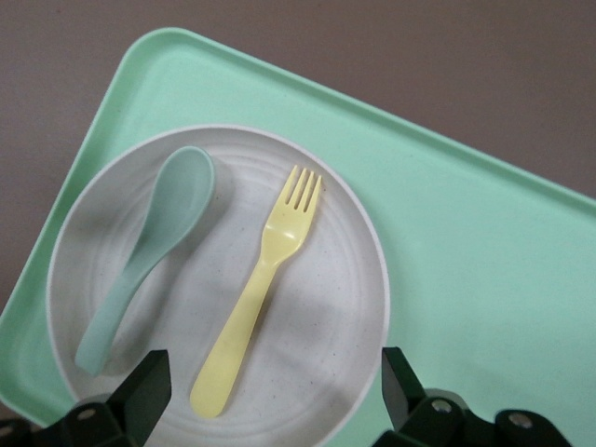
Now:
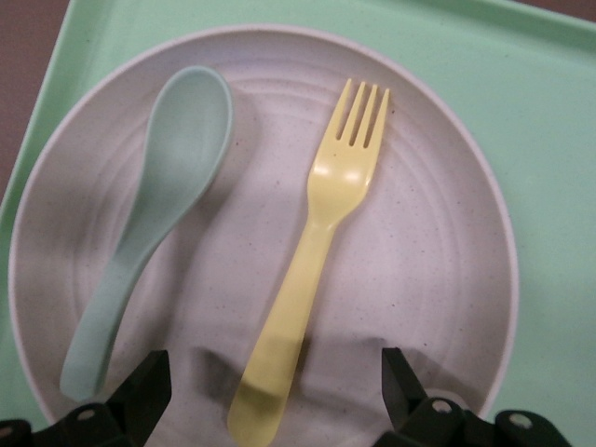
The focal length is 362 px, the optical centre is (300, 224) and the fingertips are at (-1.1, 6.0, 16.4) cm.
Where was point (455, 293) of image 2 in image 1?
[357, 320]
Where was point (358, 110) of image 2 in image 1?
[301, 186]
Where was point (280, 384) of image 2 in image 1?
[229, 372]
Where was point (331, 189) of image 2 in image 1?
[277, 239]
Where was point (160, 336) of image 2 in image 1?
[148, 330]
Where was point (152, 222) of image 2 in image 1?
[150, 250]
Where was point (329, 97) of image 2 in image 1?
[283, 173]
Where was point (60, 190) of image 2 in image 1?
[89, 220]
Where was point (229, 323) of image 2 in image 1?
[198, 326]
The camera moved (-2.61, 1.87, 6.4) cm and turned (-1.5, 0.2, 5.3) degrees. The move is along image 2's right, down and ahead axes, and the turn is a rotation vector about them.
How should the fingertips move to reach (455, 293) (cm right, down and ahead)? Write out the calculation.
Match in image 1: (357, 320)
Lens distortion: small
Corrected for the turn = (357, 320) rotated by (1.5, -0.2, -5.3) degrees = (363, 304)
Disparity in x = 363 - 455 = -92 px
Pixels from centre = 363 - 300 = 63 px
Depth = (focal length * move right - pixels from centre * move ahead) / disparity = (362 * (-2.61) - 63 * 6.4) / (-92) = (-944.82 - 403.2) / (-92) = -1348.02 / (-92) = 14.7 cm
Right of the camera = (x - centre x) * depth / focal length = (455 - 300) * 14.7 / 362 = 6.3 cm
Down from the camera = (y - centre y) * depth / focal length = (293 - 224) * 14.7 / 362 = 2.8 cm
Offset = (right, down, depth) - fingertips = (6.3, 2.8, 14.7) - (-1.1, 6.0, 16.4) = (7.4, -3.2, -1.7) cm
If I closed now, would that point be between the fingertips? no
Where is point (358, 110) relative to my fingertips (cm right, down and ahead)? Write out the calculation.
Match in image 1: (301, 186)
Lens distortion: small
Corrected for the turn = (301, 186) rotated by (1.5, -0.2, -5.3) degrees = (296, 177)
Disparity in y = 177 - 110 = 67 px
Pixels from centre = 177 - 224 = -47 px
Depth = (focal length * move down - pixels from centre * move ahead) / disparity = (362 * 1.87 - (-47) * 6.4) / 67 = (676.94 - (-300.8)) / 67 = 977.74 / 67 = 14.6 cm
Right of the camera = (x - centre x) * depth / focal length = (358 - 300) * 14.6 / 362 = 2.3 cm
Down from the camera = (y - centre y) * depth / focal length = (110 - 224) * 14.6 / 362 = -4.6 cm
Offset = (right, down, depth) - fingertips = (2.3, -4.6, 14.6) - (-1.1, 6.0, 16.4) = (3.4, -10.6, -1.8) cm
If I closed now, would that point be between the fingertips? no
